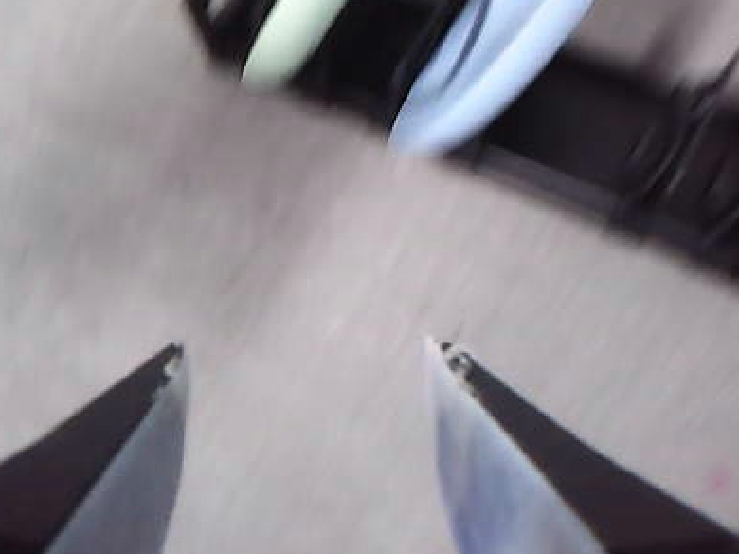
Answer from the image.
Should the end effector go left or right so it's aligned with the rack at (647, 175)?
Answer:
right
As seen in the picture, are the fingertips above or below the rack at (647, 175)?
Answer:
below
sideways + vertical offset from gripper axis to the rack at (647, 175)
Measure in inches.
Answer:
8.0 inches to the right, 4.1 inches down
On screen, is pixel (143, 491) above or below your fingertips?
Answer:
below
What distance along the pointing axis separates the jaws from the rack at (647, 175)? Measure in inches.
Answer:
15.1 inches
